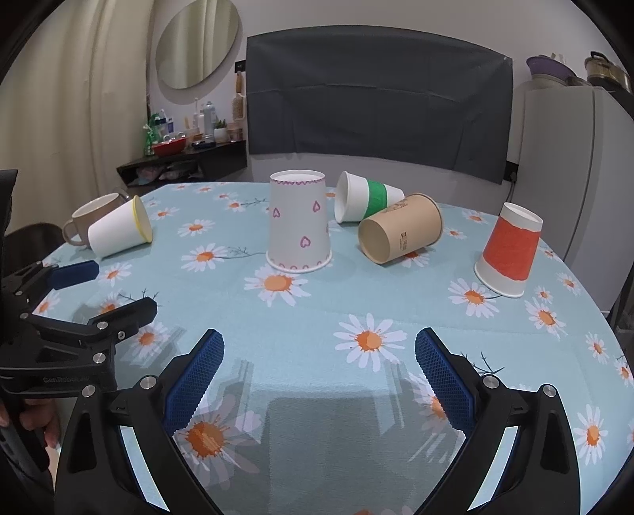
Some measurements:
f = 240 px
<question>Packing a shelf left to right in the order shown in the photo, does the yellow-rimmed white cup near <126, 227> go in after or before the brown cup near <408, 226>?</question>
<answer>Before</answer>
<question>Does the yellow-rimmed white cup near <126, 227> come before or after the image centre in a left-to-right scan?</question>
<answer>Before</answer>
